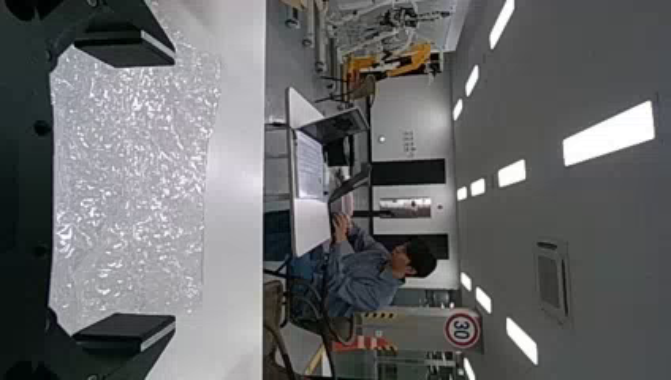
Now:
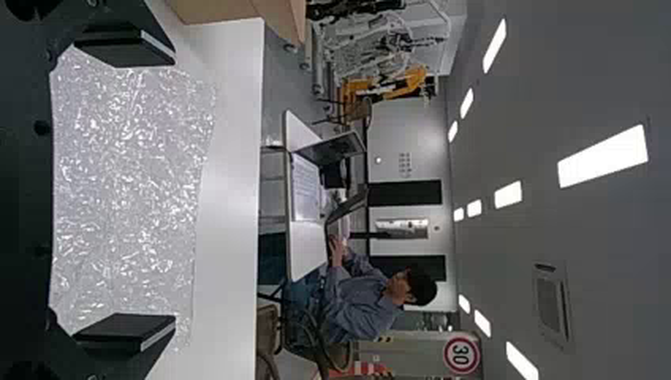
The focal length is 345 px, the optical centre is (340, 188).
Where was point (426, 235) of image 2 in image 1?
[429, 214]
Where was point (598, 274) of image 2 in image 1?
[599, 252]
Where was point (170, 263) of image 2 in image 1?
[180, 231]
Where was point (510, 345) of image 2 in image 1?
[510, 321]
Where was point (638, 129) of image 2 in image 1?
[646, 105]
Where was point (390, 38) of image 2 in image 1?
[394, 13]
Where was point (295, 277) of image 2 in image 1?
[299, 253]
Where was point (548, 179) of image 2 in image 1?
[552, 157]
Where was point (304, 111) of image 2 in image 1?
[307, 89]
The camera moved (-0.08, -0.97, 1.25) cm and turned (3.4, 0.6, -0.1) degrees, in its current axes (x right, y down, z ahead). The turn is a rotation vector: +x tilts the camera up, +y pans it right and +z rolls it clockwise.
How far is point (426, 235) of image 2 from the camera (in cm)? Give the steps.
In image 1: (429, 214)
Lens distortion: small
Without the rotation = (429, 214) rotated by (-3.4, -0.6, 0.1) degrees = (426, 235)
Shift in x = 426 − 426 = 0 px, too small to triangulate
Depth ≈ 790.6 cm
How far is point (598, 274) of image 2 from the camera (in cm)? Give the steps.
In image 1: (599, 252)
Lens distortion: small
Without the rotation = (599, 252) rotated by (-3.4, -0.6, 0.1) degrees = (597, 273)
Shift in x = 597 − 598 = -1 px, too small to triangulate
Depth ≈ 278.0 cm
